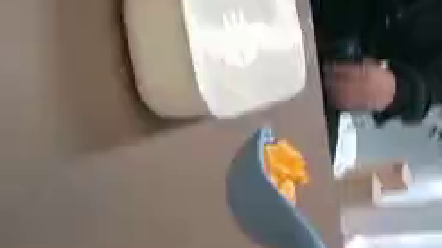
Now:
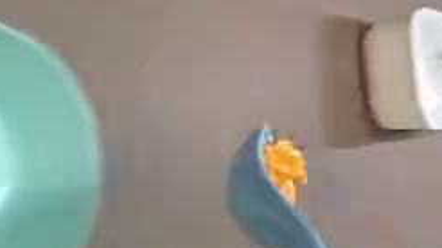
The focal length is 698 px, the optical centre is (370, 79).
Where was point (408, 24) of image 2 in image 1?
out of view
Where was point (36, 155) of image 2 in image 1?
out of view
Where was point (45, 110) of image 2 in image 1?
out of view
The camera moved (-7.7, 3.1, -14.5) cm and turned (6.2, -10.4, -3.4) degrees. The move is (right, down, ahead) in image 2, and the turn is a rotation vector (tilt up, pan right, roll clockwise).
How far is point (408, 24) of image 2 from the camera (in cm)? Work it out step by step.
Same point in image 1: out of view, so can't triangulate
Estimated depth: about 65.2 cm
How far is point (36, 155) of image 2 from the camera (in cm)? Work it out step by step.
Same point in image 1: out of view, so can't triangulate
Estimated depth: about 32.2 cm
